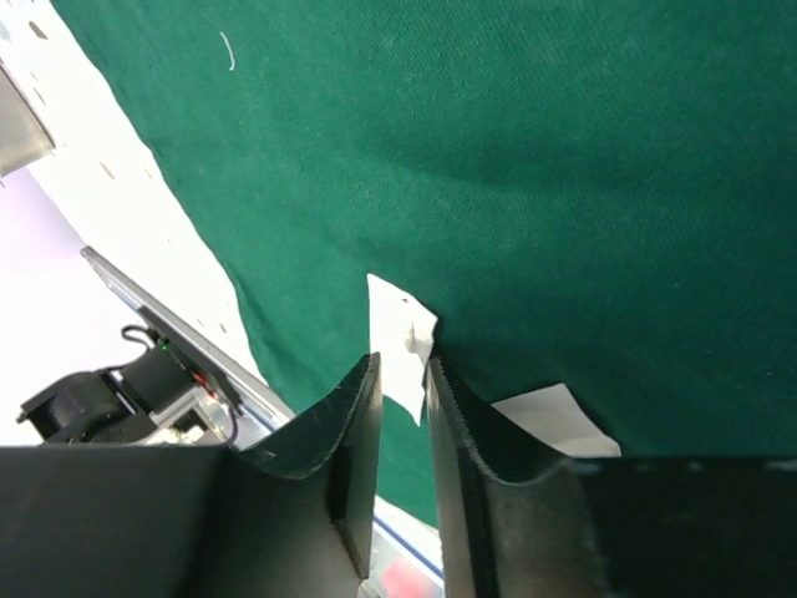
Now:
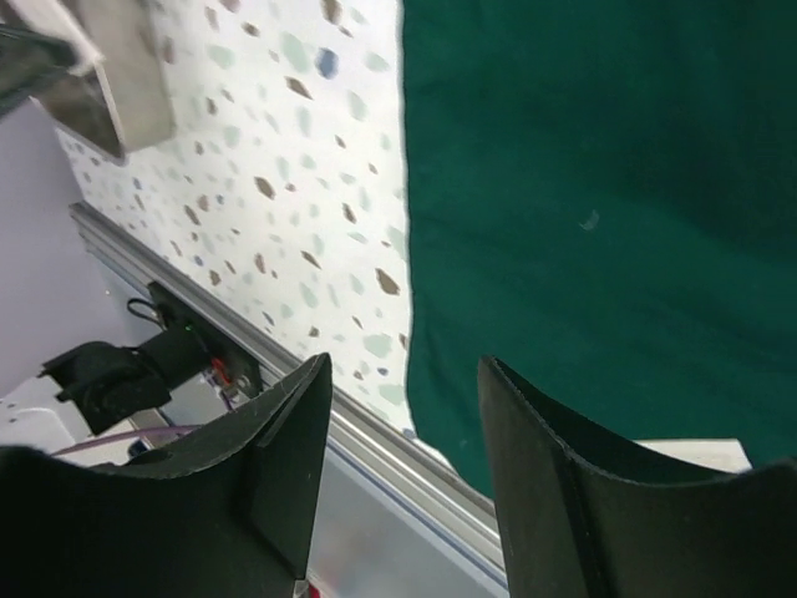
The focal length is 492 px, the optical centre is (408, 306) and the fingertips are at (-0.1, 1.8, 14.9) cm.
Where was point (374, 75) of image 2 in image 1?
out of view
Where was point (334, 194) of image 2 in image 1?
[129, 154]
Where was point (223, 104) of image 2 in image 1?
[43, 91]
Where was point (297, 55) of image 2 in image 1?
out of view
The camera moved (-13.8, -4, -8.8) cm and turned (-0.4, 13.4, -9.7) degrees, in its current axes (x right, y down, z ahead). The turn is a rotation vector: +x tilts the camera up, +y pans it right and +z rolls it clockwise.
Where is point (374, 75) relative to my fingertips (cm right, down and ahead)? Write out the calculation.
Same point in image 1: out of view, so can't triangulate
Estimated depth ≈ 23.4 cm
Right of the camera = (x - centre x) * depth / focal length = (374 - 408) * 23.4 / 492 = -1.6 cm
Down from the camera = (y - centre y) * depth / focal length = (75 - 306) * 23.4 / 492 = -11.0 cm
From the fingertips = (right, down, depth) - fingertips = (-1.6, -11.0, 23.4) - (-0.1, 1.8, 14.9) = (-1.5, -12.8, 8.5) cm
Between the fingers? no
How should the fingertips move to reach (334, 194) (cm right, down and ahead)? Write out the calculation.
Same point in image 1: (129, 154)
Lens distortion: small
Without the rotation = (129, 154) rotated by (0.4, -13.4, 9.7) degrees = (-12, 59)
Disparity in x = -12 - 334 = -346 px
Pixels from centre = -12 - 408 = -420 px
Depth = (focal length * move right - pixels from centre * move ahead) / disparity = (492 * (-13.8) - (-420) * (-8.8)) / (-346) = (-6789.6 - 3696) / (-346) = -10485.6 / (-346) = 30.3 cm
Right of the camera = (x - centre x) * depth / focal length = (334 - 408) * 30.3 / 492 = -4.6 cm
Down from the camera = (y - centre y) * depth / focal length = (194 - 306) * 30.3 / 492 = -6.9 cm
From the fingertips = (right, down, depth) - fingertips = (-4.6, -6.9, 30.3) - (-0.1, 1.8, 14.9) = (-4.5, -8.7, 15.4) cm
Between the fingers? no
